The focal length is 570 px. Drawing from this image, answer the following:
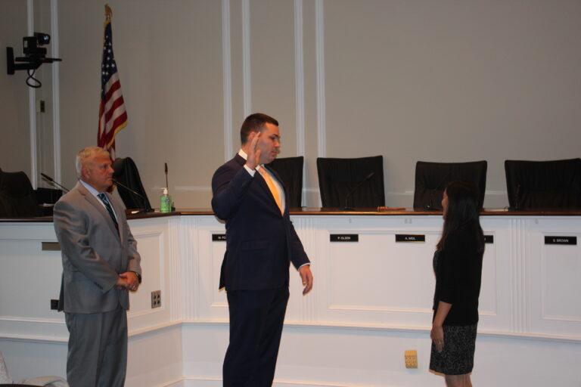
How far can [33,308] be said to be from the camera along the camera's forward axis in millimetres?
3590

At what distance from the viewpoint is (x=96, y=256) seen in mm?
2828

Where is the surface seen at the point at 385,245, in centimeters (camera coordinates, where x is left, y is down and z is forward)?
(-64, 35, 390)

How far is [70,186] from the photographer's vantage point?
776 cm

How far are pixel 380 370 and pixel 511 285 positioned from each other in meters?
1.03

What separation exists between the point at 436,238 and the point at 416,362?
2.72ft

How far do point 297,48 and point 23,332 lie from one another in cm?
447

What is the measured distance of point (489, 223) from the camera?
373cm

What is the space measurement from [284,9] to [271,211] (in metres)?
4.61

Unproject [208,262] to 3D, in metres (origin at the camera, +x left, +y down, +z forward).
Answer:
(0.59, 0.50, 4.12)

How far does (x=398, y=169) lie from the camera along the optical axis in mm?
6531

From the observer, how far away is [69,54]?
7.76 m

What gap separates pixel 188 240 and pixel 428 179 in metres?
2.28

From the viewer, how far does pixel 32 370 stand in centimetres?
365

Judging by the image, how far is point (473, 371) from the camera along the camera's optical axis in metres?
3.70

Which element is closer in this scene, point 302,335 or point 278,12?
point 302,335

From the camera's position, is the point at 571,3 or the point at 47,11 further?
the point at 47,11

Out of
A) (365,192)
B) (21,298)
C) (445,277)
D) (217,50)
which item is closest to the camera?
(445,277)

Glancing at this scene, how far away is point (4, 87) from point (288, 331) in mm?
5299

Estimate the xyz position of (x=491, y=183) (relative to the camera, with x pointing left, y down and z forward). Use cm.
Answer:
(-218, -11, 624)

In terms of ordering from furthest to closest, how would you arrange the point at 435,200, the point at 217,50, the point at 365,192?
1. the point at 217,50
2. the point at 365,192
3. the point at 435,200

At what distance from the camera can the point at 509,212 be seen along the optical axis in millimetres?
3691

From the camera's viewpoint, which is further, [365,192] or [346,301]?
[365,192]
